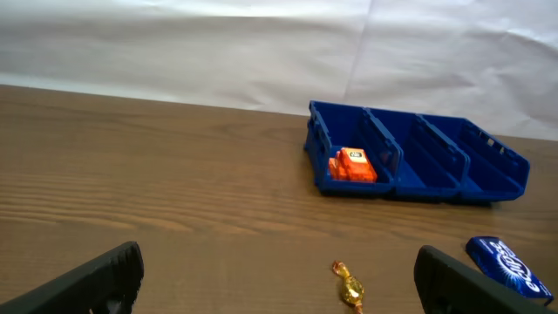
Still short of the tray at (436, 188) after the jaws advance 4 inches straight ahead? yep
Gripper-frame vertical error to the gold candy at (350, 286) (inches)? Moving 6.2 inches down aligns it.
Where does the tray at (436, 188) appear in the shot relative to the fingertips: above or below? In the shot, the tray at (436, 188) is above the fingertips.
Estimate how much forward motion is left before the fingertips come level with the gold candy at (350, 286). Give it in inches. Approx. 4.7 inches.
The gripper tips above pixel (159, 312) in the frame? Yep.
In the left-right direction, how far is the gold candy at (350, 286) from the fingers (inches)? 2.6 inches right, approximately.
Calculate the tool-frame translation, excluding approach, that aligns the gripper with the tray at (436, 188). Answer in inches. It's 8.2 inches right and 5.4 inches down in the gripper's frame.
